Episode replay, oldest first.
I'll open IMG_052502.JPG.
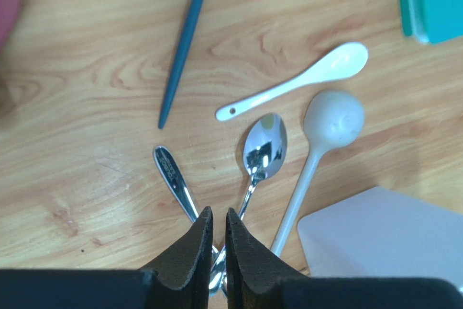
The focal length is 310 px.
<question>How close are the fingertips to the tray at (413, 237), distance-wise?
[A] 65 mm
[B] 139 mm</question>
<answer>B</answer>
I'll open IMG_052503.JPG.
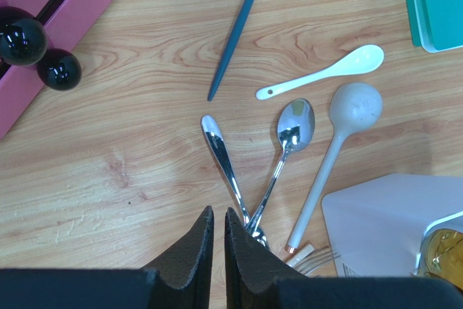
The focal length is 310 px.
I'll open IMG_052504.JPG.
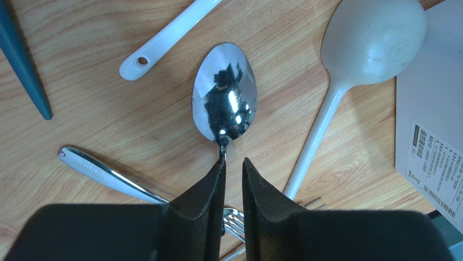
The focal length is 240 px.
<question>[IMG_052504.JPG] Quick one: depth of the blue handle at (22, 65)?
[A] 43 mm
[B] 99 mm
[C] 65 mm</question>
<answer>B</answer>
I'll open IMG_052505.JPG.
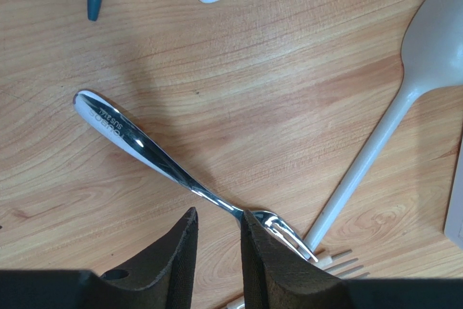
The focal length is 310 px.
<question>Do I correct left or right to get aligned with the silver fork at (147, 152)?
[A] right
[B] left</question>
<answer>B</answer>
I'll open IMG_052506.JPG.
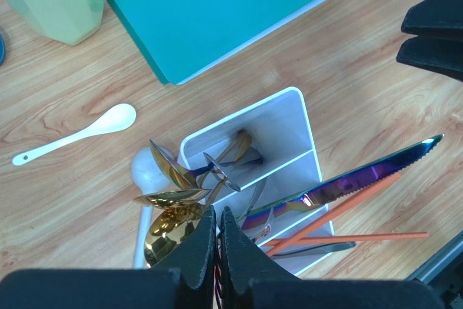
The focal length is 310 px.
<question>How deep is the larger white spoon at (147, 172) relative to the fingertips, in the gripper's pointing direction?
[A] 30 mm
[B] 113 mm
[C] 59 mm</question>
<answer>B</answer>
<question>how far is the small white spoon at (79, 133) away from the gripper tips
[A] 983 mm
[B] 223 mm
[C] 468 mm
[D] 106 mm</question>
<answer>B</answer>
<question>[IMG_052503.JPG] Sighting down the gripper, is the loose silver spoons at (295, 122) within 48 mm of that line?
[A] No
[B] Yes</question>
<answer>A</answer>
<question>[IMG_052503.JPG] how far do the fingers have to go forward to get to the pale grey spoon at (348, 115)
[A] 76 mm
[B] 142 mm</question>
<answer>B</answer>
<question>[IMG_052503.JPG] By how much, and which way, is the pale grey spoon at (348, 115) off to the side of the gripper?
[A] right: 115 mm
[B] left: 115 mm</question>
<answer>A</answer>
